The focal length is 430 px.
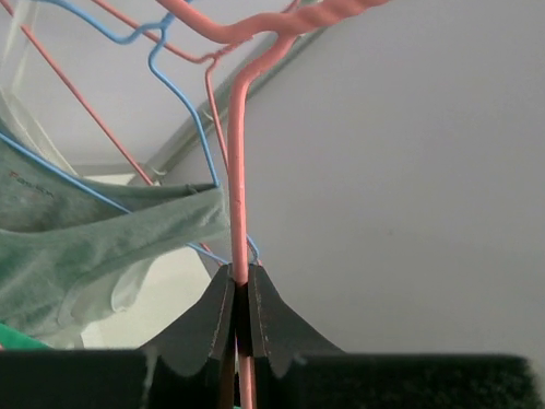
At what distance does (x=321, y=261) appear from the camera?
0.81 metres

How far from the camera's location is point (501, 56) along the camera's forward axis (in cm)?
64.4

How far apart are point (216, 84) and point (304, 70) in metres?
0.16

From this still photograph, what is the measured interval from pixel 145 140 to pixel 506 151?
0.63m

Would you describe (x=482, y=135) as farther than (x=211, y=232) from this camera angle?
Yes

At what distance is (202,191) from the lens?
0.34 m

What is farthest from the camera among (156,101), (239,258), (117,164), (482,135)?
(117,164)

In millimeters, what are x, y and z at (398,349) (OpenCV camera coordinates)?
(220, 254, 752)

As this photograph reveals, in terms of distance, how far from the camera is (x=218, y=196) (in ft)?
1.14

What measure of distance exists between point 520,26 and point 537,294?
38.6cm

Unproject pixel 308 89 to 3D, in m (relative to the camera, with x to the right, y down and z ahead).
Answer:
(0.064, -0.208, 0.790)

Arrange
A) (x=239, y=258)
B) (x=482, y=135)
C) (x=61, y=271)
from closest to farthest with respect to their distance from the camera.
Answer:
(x=239, y=258) < (x=61, y=271) < (x=482, y=135)

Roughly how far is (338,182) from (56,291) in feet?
1.71

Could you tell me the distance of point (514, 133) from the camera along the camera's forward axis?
0.64m

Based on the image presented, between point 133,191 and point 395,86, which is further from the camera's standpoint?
point 395,86

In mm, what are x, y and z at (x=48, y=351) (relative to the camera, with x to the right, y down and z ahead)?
(-18, 12, 33)

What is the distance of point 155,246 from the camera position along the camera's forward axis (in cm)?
37.3

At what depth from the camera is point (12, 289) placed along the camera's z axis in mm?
365

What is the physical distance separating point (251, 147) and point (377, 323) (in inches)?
16.04

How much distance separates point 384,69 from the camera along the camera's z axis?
0.72m

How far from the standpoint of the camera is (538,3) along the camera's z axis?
2.028 feet

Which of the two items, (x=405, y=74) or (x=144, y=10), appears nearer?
(x=144, y=10)

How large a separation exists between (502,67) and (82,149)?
0.69 m
